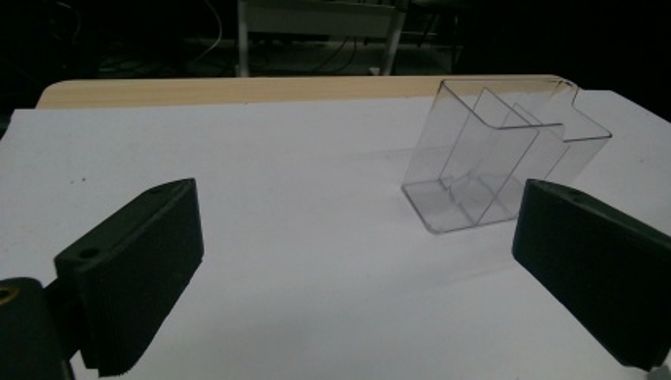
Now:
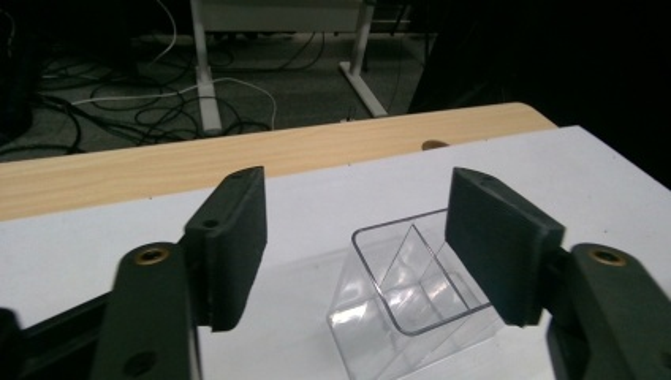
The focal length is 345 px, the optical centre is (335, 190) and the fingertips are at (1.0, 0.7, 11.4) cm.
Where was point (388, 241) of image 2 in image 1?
[470, 90]
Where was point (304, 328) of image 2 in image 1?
[380, 194]
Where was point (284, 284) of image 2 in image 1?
[356, 166]
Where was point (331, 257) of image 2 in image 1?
[400, 152]
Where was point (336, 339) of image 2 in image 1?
[411, 200]
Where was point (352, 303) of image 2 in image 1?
[423, 181]
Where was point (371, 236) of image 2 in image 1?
[457, 84]
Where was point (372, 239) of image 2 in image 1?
[459, 87]
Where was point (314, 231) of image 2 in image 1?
[383, 135]
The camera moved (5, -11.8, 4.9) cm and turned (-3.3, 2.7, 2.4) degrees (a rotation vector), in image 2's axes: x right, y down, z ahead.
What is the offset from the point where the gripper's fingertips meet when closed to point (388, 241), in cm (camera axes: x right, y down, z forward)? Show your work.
Match in image 1: (470, 90)
Lens distortion: small
With the camera's turn undone = (470, 90) rotated by (3.3, -2.7, -2.4) degrees = (449, 65)
Disparity in y = 65 - 241 = -176 px
Pixels from centre = 65 - 190 = -125 px
Depth = (focal length * move down - pixels from centre * move ahead) / disparity = (345 * (-11.8) - (-125) * 4.9) / (-176) = (-4071 - (-612.5)) / (-176) = -3458.5 / (-176) = 19.7 cm
Right of the camera = (x - centre x) * depth / focal length = (388 - 335) * 19.7 / 345 = 3.0 cm
Down from the camera = (y - centre y) * depth / focal length = (241 - 190) * 19.7 / 345 = 2.9 cm
From the fingertips = (right, down, depth) - fingertips = (3.0, 2.9, 19.7) - (1.0, 0.7, 11.4) = (2.0, 2.2, 8.3) cm
Between the fingers? no
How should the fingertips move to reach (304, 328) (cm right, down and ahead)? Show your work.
Match in image 1: (380, 194)
Lens distortion: small
With the camera's turn undone = (380, 194) rotated by (3.3, -2.7, -2.4) degrees = (363, 173)
Disparity in y = 173 - 328 = -155 px
Pixels from centre = 173 - 190 = -17 px
Depth = (focal length * move down - pixels from centre * move ahead) / disparity = (345 * (-11.8) - (-17) * 4.9) / (-155) = (-4071 - (-83.3)) / (-155) = -3987.7 / (-155) = 25.7 cm
Right of the camera = (x - centre x) * depth / focal length = (304 - 335) * 25.7 / 345 = -2.3 cm
Down from the camera = (y - centre y) * depth / focal length = (328 - 190) * 25.7 / 345 = 10.3 cm
From the fingertips = (right, down, depth) - fingertips = (-2.3, 10.3, 25.7) - (1.0, 0.7, 11.4) = (-3.3, 9.6, 14.3) cm
Between the fingers? no
